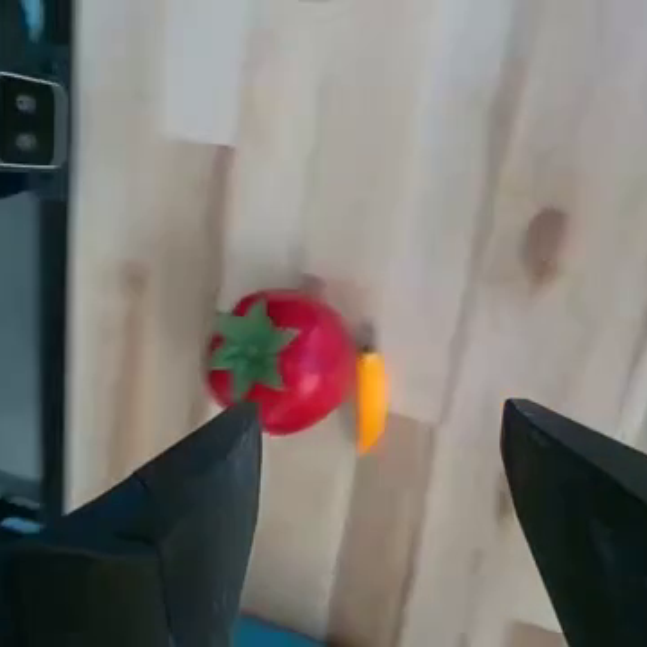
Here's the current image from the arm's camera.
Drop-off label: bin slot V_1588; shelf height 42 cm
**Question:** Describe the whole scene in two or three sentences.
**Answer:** A shiny red tomato-like object with a green star-shaped top sits on a pale wooden surface, next to a small, narrow orange item. Two dark gripper fingers reach in from the lower part of the view. Dark equipment runs along the left edge, and a bit of blue shows at the bottom.

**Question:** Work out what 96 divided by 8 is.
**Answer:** 96 divided by 8 is 12.

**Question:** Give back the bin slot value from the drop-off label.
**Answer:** V_1588

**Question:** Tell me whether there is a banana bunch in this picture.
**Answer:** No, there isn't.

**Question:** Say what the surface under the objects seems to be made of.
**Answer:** It seems to be made of light wood, with visible grain and knots.

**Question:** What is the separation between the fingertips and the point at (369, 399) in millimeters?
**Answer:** Something like 187 mm.

